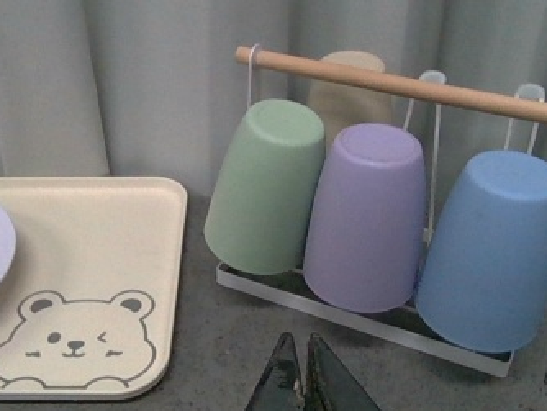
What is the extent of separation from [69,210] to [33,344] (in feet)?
0.580

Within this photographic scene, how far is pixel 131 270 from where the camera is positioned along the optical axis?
1.752 ft

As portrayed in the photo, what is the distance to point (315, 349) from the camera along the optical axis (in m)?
0.096

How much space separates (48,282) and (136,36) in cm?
22.1

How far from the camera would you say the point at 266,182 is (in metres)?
0.417

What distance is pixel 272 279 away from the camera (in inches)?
20.52

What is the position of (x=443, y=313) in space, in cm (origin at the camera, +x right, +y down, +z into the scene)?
(10.2, 6.6, 40.4)

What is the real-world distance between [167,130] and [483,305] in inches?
13.26

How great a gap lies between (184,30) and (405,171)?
254 millimetres

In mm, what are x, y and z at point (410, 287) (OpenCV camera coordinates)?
(87, 53, 428)

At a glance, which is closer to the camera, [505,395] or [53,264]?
[505,395]

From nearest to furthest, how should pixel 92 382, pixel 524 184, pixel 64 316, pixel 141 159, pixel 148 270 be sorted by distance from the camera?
pixel 524 184 → pixel 92 382 → pixel 64 316 → pixel 148 270 → pixel 141 159

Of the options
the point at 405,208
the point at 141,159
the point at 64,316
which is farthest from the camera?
the point at 141,159

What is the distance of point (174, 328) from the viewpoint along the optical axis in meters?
0.484

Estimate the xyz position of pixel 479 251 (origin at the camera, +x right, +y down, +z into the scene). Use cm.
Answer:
(11.4, 2.6, 37.2)

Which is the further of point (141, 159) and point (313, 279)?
point (141, 159)

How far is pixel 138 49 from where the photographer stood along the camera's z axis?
563 millimetres

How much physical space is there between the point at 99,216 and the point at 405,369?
1.013 ft

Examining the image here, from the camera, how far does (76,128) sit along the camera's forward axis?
598 mm

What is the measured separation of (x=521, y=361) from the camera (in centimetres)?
46.9

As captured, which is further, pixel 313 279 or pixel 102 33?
pixel 102 33

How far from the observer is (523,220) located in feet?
1.168

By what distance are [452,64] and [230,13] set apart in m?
0.224
